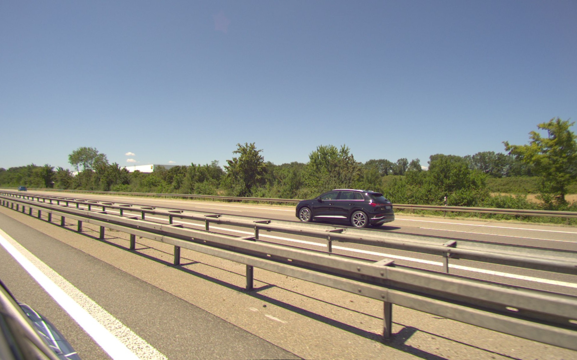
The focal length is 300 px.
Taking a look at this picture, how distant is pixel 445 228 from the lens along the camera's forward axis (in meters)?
10.2

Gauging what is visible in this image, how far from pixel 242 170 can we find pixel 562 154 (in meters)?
29.4

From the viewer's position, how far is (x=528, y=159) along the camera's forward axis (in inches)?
821

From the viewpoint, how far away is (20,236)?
8541mm

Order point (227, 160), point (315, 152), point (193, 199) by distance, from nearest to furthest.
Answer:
point (315, 152) → point (227, 160) → point (193, 199)

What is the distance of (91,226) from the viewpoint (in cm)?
1113

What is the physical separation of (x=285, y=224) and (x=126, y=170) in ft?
213

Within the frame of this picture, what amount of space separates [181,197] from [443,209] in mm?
36365

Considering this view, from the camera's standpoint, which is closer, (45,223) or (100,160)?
(45,223)

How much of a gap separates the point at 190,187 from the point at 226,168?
8.87 meters

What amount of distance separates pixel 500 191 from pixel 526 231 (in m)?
8.80

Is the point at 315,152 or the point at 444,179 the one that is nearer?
the point at 444,179

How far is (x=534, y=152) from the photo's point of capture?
64.0 ft

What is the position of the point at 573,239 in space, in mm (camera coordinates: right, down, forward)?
(10359, 2097, 10722)

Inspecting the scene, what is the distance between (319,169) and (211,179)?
1938 cm

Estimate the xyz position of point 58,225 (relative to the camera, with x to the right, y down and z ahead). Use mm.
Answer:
(-8473, 1696, 11271)

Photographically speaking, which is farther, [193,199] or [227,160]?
[193,199]

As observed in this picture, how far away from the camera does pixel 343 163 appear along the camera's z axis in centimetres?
2959

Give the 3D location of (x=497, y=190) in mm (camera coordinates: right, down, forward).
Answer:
(14445, 734, 20316)

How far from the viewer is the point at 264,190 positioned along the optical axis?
3736 cm

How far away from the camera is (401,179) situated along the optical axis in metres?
25.4

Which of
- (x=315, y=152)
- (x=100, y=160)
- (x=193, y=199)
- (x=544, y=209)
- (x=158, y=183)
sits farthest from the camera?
(x=100, y=160)

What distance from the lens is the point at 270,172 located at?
37.0 metres
